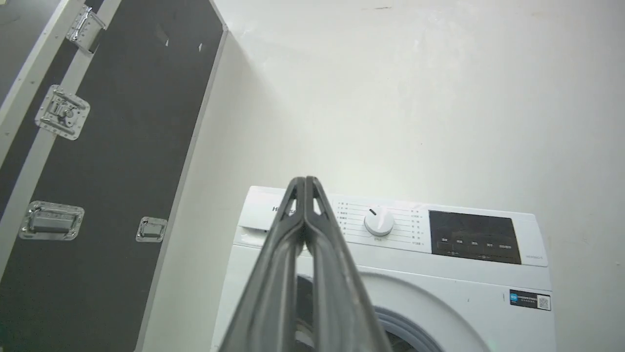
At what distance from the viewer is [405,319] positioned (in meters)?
0.419

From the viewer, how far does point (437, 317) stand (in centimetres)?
41.0

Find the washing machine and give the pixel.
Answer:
[439,294]

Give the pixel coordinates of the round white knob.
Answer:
(378,222)

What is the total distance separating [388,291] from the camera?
43.2 centimetres
